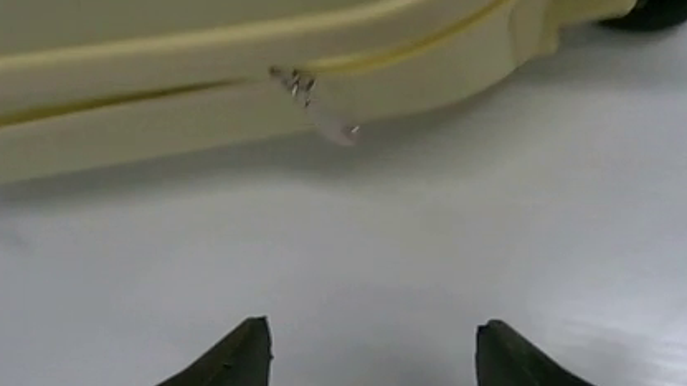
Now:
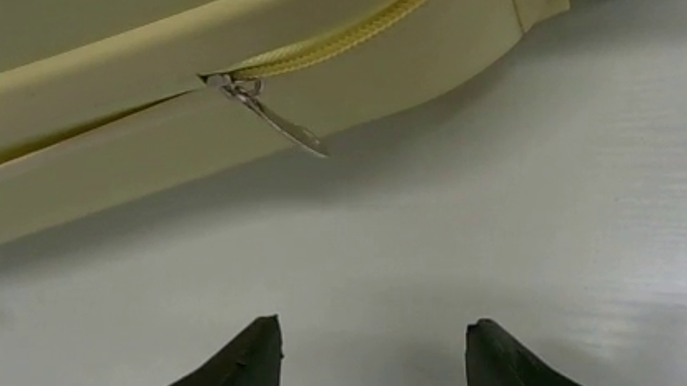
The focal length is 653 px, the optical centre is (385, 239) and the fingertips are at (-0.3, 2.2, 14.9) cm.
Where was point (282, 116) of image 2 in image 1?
[328, 105]
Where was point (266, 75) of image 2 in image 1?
[322, 74]
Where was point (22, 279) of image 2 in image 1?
[43, 213]
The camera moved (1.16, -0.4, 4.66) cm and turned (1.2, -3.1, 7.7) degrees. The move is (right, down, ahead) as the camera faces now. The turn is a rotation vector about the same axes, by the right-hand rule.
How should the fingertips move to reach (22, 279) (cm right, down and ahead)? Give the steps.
Match in image 1: (43, 213)
Lens distortion: small
With the camera's turn undone = (43, 213) rotated by (-1.2, 3.1, -7.7) degrees = (87, 270)
Disparity in x = 87 - 22 = 65 px
Pixels from centre = 87 - 385 = -298 px
Depth = (focal length * move right - pixels from centre * move ahead) / disparity = (653 * 1.16 - (-298) * 4.66) / 65 = (757.48 - (-1388.68)) / 65 = 2146.16 / 65 = 33.0 cm
Right of the camera ~ -18.5 cm
Down from the camera ~ 2.1 cm
From the fingertips = (right, down, depth) - fingertips = (-18.5, 2.1, 33.0) - (-0.3, 2.2, 14.9) = (-18.2, -0.1, 18.1) cm
Would the fingertips close on that exact spot? no
